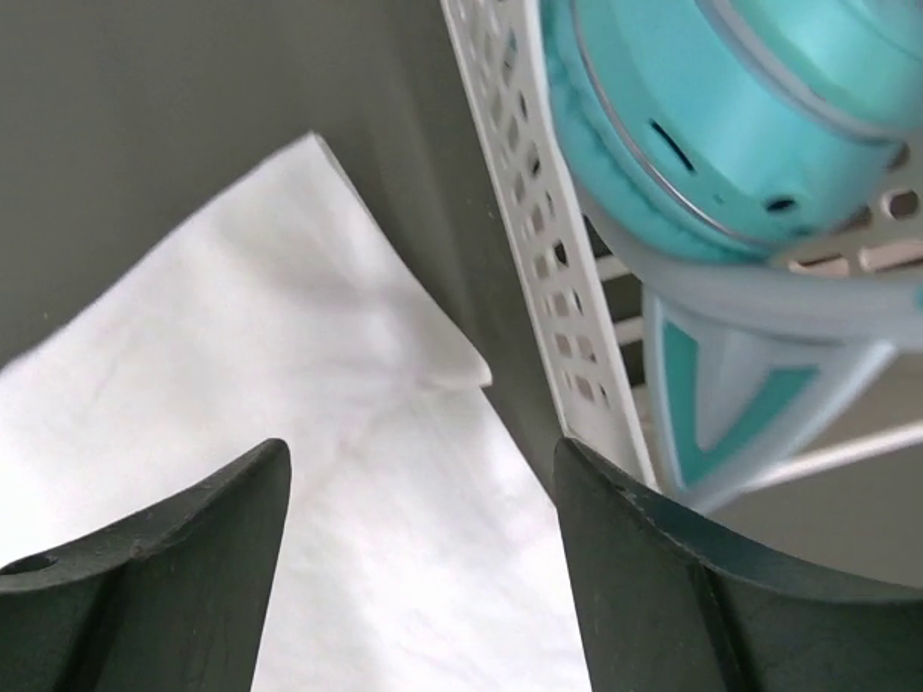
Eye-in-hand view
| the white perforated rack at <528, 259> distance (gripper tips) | 7.6 cm. |
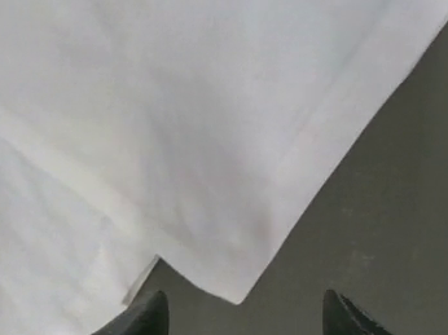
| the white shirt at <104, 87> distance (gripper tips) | 9.5 cm. |
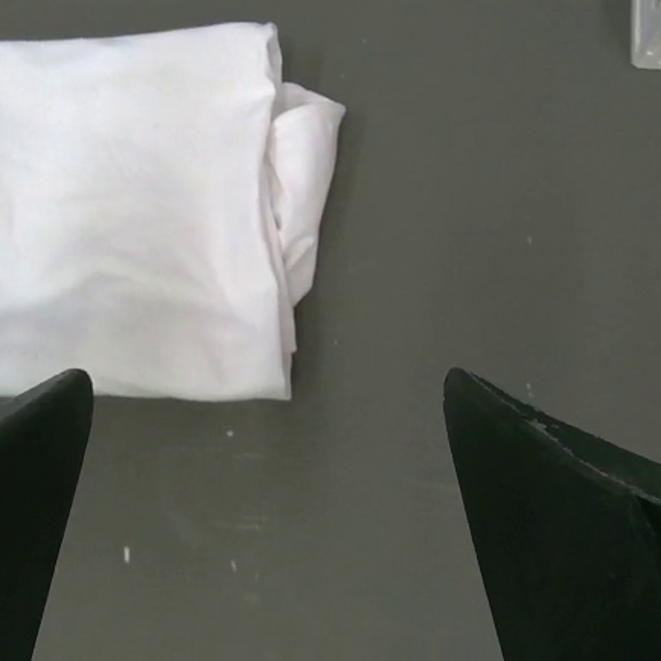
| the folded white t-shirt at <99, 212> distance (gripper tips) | 24.2 cm. |
